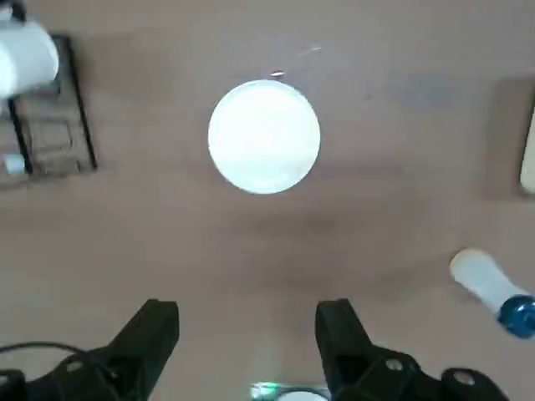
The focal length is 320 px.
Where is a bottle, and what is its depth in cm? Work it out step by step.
Location: (474, 269)
Edges: (485, 304), (510, 279)
Apparent size = √((510 − 485)² + (304 − 279)²) = 35 px
Physical size ≈ 5.5 cm
Depth = focal length × physical size / apparent size = 320 × 5.5 / 35 = 50.3 cm
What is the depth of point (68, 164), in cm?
58.3
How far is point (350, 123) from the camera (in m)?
0.533
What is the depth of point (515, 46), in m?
0.487
